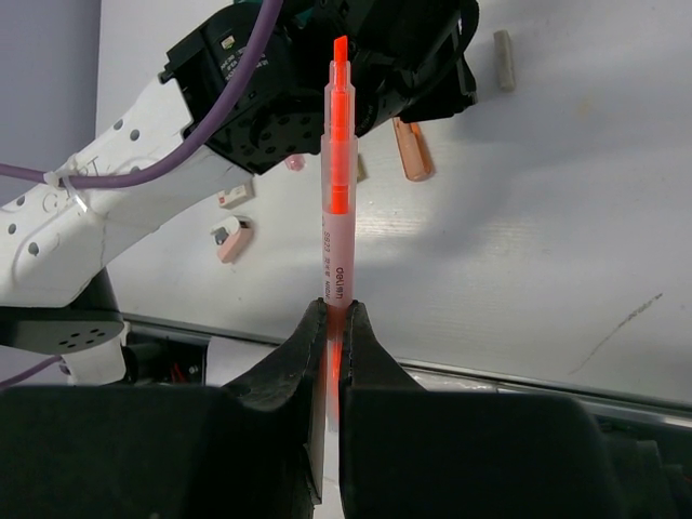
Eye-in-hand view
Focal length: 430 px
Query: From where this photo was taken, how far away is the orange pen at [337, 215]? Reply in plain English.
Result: Along the camera's viewing axis, the orange pen at [337, 215] is 12.0 centimeters out.
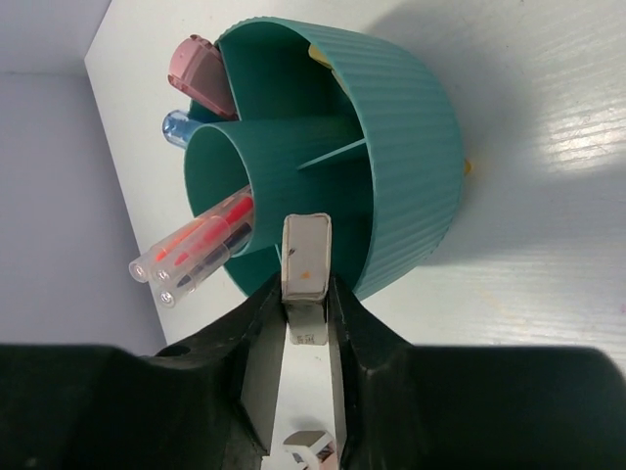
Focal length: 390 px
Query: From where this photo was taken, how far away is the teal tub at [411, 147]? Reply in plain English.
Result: Along the camera's viewing axis, the teal tub at [411, 147] is 15.6 centimeters out.
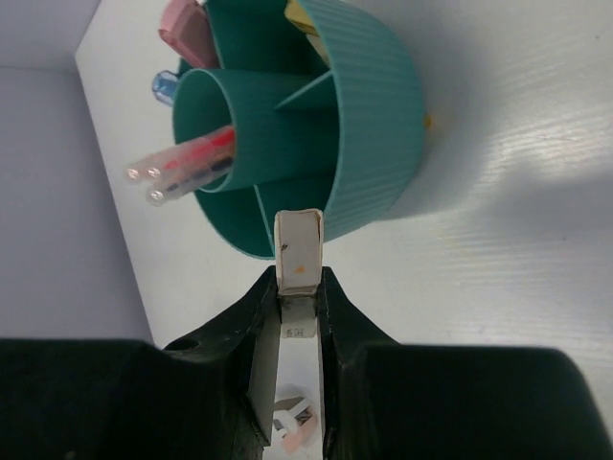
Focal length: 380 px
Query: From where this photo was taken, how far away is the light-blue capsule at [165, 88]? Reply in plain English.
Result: Along the camera's viewing axis, the light-blue capsule at [165, 88] is 23.2 centimeters out.
